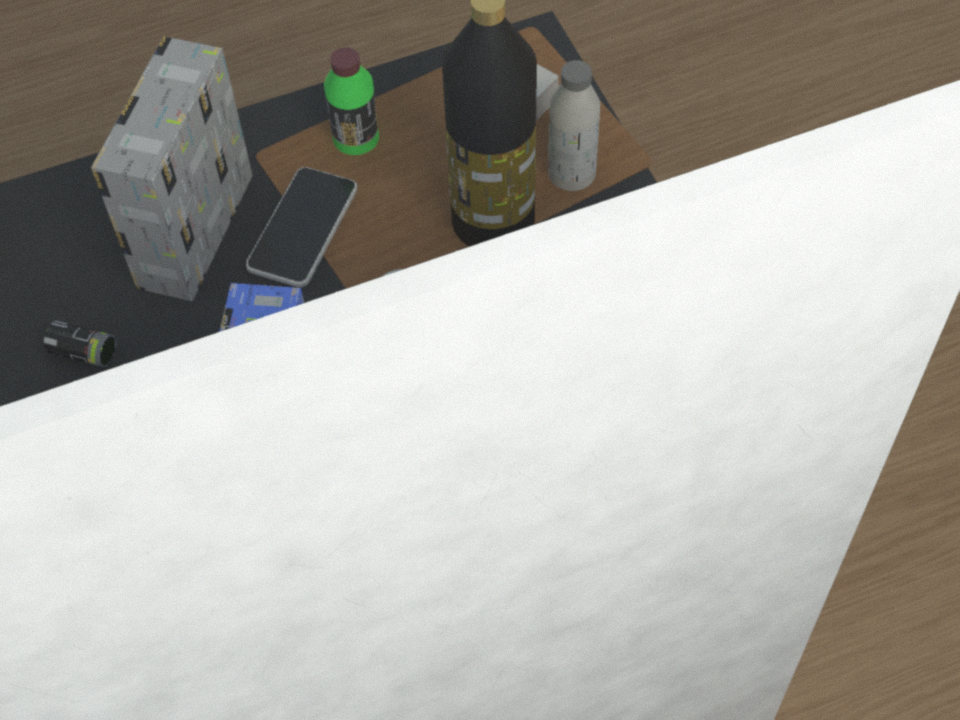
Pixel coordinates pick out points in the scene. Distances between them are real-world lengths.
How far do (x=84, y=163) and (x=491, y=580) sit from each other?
73.6 cm

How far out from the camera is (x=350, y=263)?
1.542 m

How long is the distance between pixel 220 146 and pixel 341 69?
147 millimetres

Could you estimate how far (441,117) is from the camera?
1.647 m

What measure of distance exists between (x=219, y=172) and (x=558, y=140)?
348mm

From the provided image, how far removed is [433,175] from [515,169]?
181mm

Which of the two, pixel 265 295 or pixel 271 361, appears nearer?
pixel 271 361

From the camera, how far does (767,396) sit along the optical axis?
1.109 meters

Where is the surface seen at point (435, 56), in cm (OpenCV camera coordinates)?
(-5.1, -34.6, 169.9)

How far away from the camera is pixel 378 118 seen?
5.407 feet

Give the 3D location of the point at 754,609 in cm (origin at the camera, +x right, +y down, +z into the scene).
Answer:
(27.7, 25.2, 150.1)

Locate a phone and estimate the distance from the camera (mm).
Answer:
(301, 227), 1558 mm

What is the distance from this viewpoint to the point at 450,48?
53.66 inches

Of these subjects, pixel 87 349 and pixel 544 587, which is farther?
pixel 87 349

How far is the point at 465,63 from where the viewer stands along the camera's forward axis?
1.341m

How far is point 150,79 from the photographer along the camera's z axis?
142.6 centimetres

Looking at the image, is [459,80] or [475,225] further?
[475,225]

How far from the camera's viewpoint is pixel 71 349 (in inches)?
57.61
